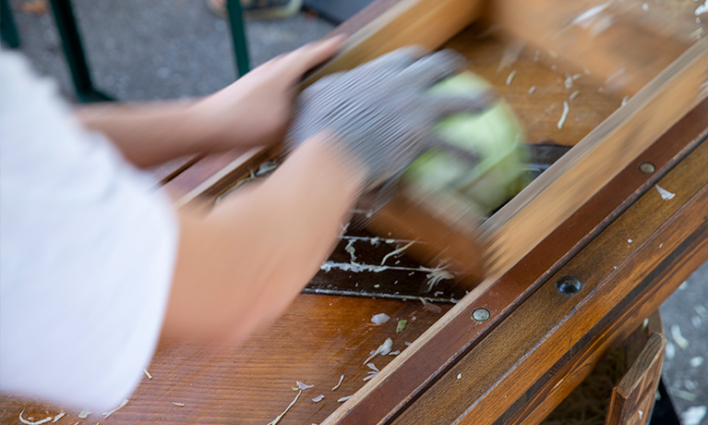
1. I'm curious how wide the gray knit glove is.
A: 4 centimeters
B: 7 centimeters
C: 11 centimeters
C
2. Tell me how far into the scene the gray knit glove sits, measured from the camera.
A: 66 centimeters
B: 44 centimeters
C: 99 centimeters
C
